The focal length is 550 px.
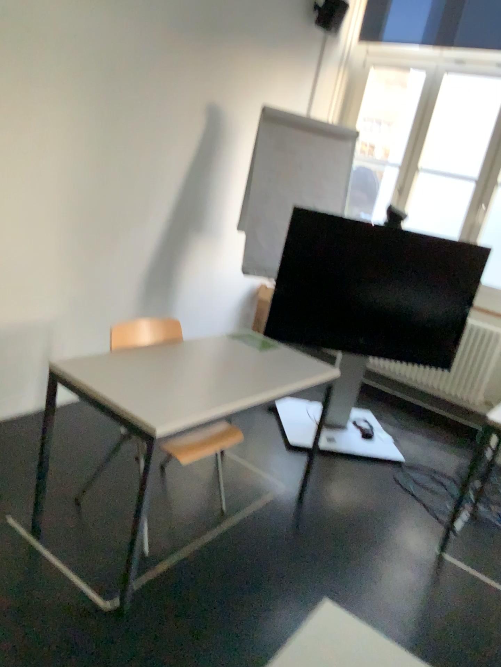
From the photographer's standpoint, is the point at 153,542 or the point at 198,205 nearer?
the point at 153,542

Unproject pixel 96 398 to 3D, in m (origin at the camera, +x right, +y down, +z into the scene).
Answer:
(-0.51, 0.24, 1.84)

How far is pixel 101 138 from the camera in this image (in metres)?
2.92

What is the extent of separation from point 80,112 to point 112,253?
82 centimetres

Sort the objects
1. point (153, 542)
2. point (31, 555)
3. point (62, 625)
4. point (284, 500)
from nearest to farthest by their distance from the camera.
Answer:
point (62, 625) < point (31, 555) < point (153, 542) < point (284, 500)

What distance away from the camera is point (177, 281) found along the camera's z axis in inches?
151

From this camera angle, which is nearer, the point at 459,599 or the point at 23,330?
the point at 459,599

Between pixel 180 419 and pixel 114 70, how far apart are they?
1.99 metres

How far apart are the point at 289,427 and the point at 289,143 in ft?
6.10

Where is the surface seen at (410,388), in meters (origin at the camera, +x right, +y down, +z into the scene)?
(1.28, 0.50, 4.43)

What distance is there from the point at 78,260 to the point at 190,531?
160cm

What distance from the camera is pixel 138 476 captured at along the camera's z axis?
2094 millimetres

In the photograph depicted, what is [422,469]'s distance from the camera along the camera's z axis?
3402mm

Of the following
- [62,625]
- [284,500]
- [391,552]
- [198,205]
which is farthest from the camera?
[198,205]

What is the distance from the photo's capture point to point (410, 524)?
2.79 m

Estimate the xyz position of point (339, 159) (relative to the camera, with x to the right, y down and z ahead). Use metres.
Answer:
(0.61, -1.14, 3.78)

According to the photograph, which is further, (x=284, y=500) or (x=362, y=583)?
(x=284, y=500)

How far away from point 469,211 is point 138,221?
99.9 inches

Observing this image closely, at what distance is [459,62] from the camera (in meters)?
4.19

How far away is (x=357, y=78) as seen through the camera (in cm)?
470

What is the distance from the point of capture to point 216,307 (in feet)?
14.0

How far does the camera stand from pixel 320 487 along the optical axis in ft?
9.75

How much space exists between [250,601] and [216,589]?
5.4 inches
